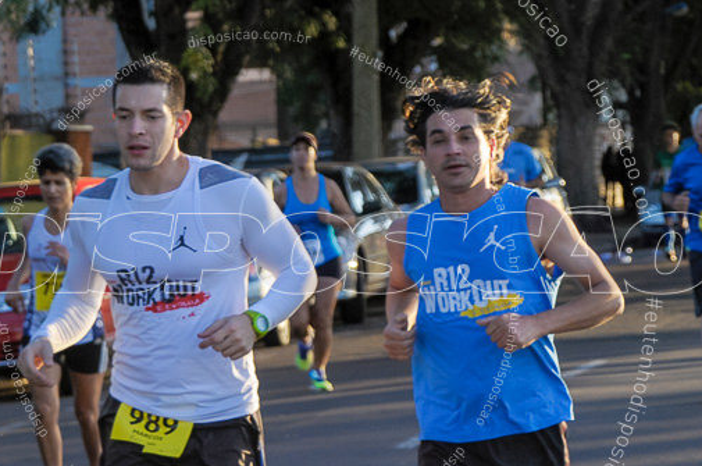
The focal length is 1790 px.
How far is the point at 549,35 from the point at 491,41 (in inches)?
53.9

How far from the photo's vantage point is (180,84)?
531 centimetres

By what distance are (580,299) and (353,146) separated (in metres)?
19.1

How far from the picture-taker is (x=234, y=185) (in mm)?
5282

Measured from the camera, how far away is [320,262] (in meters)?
14.1

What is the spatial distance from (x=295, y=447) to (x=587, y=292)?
578 cm

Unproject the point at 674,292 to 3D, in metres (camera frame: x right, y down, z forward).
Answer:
(3.93, 0.73, 21.94)

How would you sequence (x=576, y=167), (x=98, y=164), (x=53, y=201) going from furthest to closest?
(x=576, y=167) > (x=98, y=164) > (x=53, y=201)

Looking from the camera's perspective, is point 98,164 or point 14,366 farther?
point 98,164

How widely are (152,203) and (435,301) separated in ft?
2.89

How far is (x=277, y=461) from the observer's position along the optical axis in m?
10.4

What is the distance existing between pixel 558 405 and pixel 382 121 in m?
26.0

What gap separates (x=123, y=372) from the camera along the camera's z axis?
527 centimetres

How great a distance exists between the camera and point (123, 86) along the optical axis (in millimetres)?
5194

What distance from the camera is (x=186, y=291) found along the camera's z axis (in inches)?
204

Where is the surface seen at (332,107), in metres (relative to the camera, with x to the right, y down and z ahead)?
(-0.30, -2.04, 29.27)

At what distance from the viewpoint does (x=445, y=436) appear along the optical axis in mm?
5101

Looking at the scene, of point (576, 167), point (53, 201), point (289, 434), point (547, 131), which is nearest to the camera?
point (53, 201)

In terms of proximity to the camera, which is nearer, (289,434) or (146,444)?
(146,444)

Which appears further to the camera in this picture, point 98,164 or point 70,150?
point 98,164

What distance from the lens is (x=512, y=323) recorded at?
4989 mm

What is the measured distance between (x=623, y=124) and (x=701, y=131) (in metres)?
36.8

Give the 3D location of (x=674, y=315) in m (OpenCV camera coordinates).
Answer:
(3.44, 0.88, 19.19)
